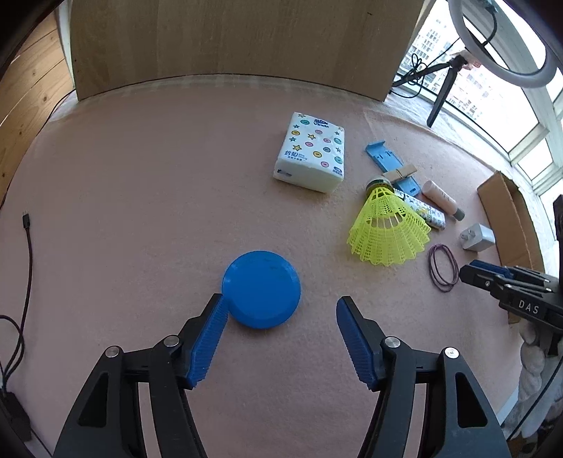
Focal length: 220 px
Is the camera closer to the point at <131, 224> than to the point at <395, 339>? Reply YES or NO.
NO
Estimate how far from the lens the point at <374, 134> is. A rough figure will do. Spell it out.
twenty-five centimetres
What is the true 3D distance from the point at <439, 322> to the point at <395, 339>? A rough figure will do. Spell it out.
fourteen centimetres
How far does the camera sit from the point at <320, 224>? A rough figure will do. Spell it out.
seventeen centimetres
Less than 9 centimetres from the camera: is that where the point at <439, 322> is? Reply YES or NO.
NO
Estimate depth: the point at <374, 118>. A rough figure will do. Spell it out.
twenty-seven centimetres
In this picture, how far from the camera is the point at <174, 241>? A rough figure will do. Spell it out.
fourteen centimetres
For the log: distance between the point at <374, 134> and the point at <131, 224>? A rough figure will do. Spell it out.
twenty-nine centimetres
